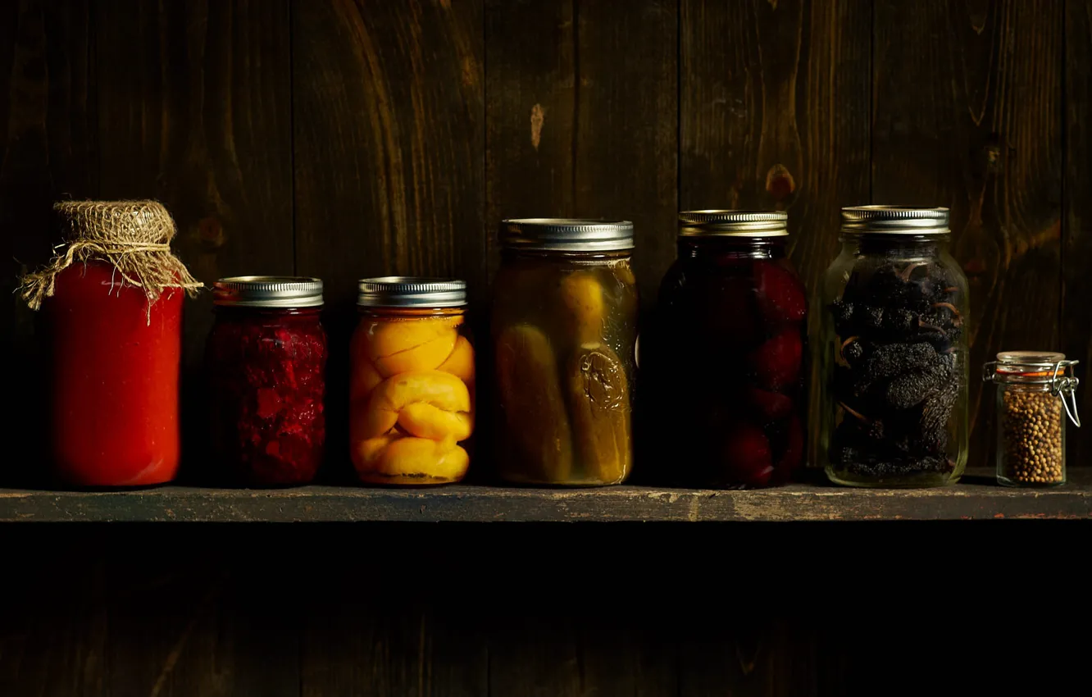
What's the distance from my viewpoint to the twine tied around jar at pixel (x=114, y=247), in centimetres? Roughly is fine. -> It's roughly 107 cm from the lens.
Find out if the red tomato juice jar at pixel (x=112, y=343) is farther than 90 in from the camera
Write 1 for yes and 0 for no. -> 0
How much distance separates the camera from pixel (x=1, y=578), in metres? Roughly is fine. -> Maybe 1.19 m.
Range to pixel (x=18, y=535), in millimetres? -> About 1189 mm.
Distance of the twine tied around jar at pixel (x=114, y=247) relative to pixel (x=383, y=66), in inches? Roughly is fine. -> Around 9 in.
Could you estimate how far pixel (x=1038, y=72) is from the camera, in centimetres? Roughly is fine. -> Around 118 cm.
